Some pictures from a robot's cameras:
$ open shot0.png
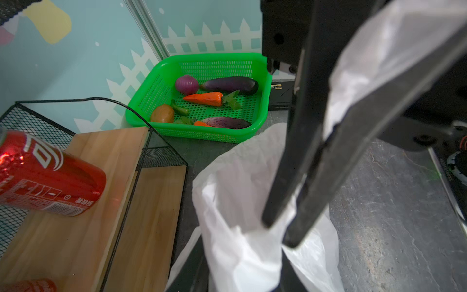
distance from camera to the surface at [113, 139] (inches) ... 11.2
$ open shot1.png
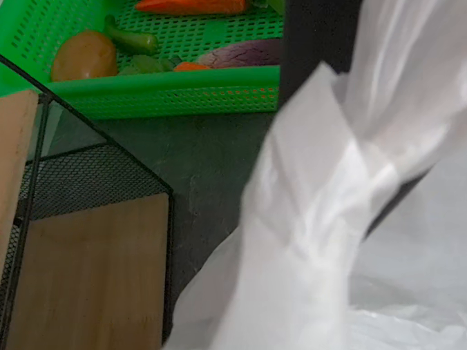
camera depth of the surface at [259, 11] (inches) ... 18.9
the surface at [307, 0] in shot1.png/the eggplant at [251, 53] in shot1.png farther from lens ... eggplant at [251, 53] in shot1.png
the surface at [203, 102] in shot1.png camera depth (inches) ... 16.2
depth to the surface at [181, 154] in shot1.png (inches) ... 17.9
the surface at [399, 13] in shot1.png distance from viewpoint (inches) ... 2.4
